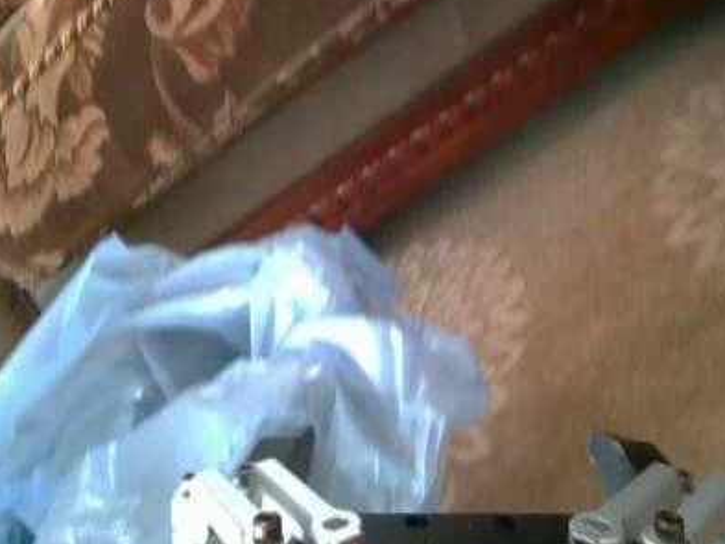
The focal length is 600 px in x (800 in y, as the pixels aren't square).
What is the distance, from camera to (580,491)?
0.474 meters

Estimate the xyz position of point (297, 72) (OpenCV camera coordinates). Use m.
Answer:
(-0.073, -0.172, 0.692)

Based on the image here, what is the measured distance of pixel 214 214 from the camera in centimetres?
84.2

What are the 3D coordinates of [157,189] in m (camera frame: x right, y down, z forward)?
(-0.246, -0.076, 0.747)

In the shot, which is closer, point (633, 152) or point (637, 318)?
point (637, 318)

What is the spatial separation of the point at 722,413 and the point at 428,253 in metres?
0.467

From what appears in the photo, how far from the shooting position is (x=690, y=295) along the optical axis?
1.740 feet

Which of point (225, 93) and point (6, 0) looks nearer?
point (225, 93)

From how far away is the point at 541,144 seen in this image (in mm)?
877

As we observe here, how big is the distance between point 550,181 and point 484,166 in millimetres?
150

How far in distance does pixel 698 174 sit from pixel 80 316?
2.001 feet

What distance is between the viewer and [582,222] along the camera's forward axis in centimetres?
70.2

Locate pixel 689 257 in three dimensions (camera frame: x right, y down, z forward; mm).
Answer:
(322, -11, 563)

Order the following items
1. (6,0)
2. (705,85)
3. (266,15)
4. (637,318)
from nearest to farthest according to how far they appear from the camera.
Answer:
(637,318)
(266,15)
(705,85)
(6,0)

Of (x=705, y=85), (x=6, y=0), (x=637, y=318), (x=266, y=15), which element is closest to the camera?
(x=637, y=318)

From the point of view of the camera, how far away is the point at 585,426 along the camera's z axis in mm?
510

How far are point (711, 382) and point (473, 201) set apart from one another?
1.512 feet

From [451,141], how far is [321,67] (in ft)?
0.633

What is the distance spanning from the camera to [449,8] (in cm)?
74.3

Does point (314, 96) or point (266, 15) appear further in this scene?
point (314, 96)

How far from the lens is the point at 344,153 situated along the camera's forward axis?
812mm

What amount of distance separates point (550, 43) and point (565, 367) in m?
0.346

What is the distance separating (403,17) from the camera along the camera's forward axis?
73.4 cm
